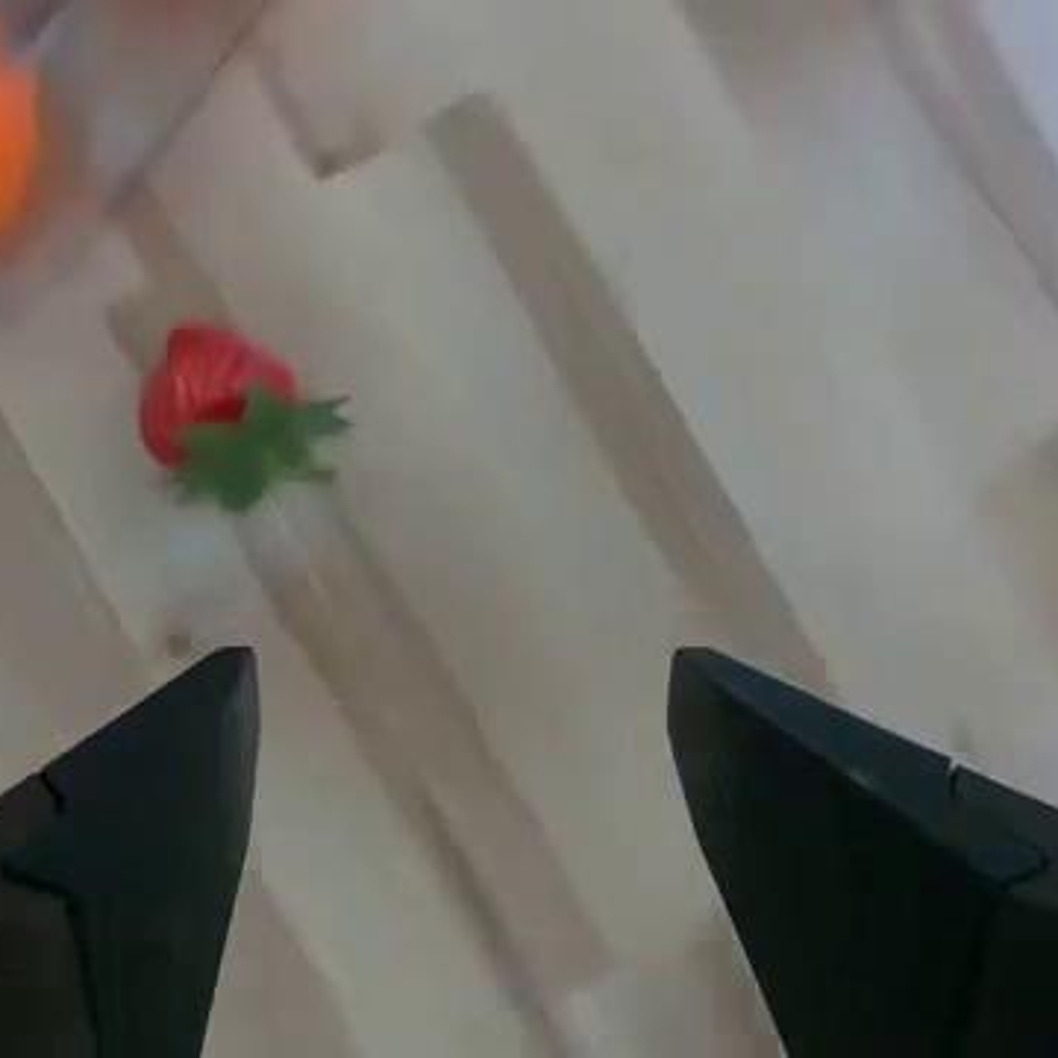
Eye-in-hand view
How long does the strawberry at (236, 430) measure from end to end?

Estimated 4.5 centimeters.

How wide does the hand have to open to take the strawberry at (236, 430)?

It measures about 3.1 centimeters.

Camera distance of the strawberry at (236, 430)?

Looks like 18.7 centimeters.

